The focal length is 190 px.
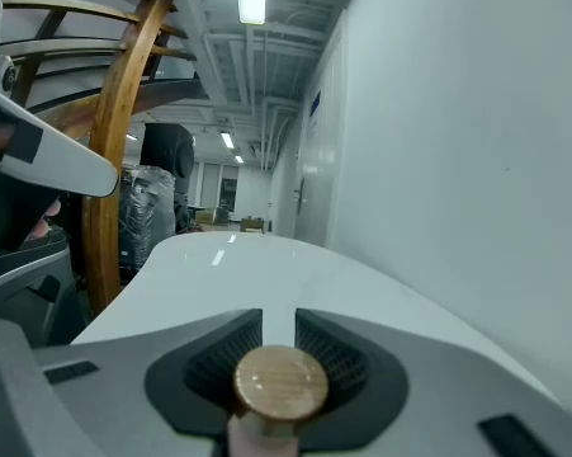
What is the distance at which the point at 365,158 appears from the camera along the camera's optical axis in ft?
2.075

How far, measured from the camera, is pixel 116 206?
0.852m

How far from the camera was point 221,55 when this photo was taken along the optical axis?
4.238 feet

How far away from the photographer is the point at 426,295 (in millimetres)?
353

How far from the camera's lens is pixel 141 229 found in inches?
47.07

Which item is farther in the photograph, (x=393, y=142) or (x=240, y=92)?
(x=240, y=92)

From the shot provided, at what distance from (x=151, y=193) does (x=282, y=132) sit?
199.0 cm

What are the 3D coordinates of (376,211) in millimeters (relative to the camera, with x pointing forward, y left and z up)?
(566, -280, 52)

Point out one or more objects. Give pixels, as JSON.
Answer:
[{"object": "small container", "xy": [280, 385]}, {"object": "white wall", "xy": [506, 122]}]

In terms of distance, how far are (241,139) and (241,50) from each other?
61.34 inches

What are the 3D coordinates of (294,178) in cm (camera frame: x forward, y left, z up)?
(178.9, -8.6, 47.7)

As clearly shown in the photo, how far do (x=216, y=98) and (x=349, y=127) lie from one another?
204.5 centimetres

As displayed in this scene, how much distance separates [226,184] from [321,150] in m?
2.165

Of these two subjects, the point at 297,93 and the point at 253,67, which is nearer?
the point at 253,67

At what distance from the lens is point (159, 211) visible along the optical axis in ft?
4.536

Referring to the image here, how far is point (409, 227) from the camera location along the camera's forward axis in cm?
42.9

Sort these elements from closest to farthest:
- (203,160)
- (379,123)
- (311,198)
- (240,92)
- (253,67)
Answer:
1. (379,123)
2. (311,198)
3. (253,67)
4. (240,92)
5. (203,160)

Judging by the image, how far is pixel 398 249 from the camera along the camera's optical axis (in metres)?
0.458
